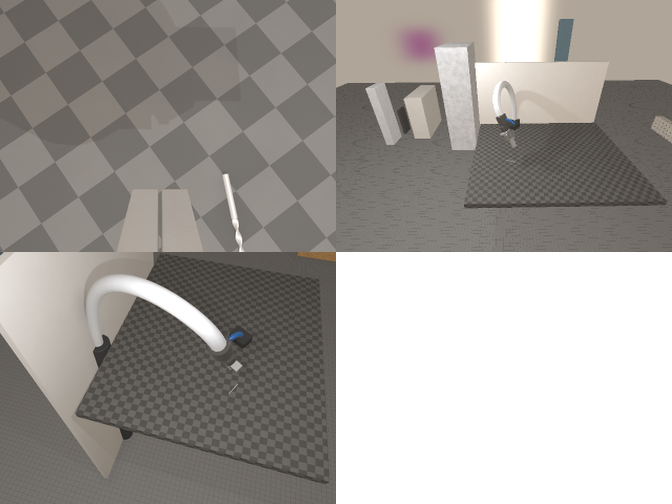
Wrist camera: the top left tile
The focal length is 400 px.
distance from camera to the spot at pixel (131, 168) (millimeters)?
It's roughly 210 mm from the lens.
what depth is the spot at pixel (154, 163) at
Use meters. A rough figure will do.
It's 0.21 m away.
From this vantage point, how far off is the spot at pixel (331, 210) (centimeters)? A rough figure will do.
I'd estimate 21 cm.
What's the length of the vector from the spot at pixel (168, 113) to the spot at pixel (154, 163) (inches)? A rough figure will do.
Best guess: 1 in.
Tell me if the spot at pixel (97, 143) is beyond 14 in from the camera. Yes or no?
No
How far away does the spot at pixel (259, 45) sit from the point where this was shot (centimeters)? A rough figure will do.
Its depth is about 23 cm.
